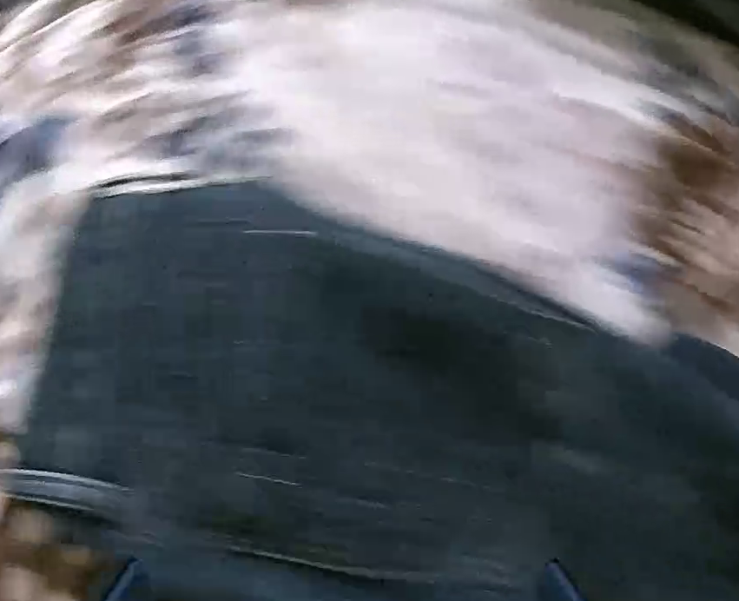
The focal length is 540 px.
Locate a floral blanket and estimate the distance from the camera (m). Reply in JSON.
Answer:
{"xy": [425, 82], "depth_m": 0.275}

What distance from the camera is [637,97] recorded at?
27.9cm

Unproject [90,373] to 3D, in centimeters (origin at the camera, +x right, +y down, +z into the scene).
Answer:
(-11.7, 2.7, 20.1)

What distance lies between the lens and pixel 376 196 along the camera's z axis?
9.82 inches

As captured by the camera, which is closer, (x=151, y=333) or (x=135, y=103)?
(x=151, y=333)

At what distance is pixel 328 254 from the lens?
0.709 feet

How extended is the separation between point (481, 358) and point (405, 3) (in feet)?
0.766

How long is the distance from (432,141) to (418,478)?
6.50 inches

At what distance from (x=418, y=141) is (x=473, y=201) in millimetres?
43

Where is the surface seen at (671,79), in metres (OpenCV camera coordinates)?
(0.190, -0.150, 0.281)

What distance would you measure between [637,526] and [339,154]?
0.216m

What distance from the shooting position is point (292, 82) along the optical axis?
10.94 inches

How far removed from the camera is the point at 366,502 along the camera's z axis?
0.179m

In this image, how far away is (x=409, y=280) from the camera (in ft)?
0.696

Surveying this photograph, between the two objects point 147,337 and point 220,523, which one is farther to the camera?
point 147,337

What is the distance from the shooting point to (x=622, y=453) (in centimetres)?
19.0

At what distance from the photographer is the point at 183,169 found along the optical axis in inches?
10.15

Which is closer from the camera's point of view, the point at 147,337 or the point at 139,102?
the point at 147,337
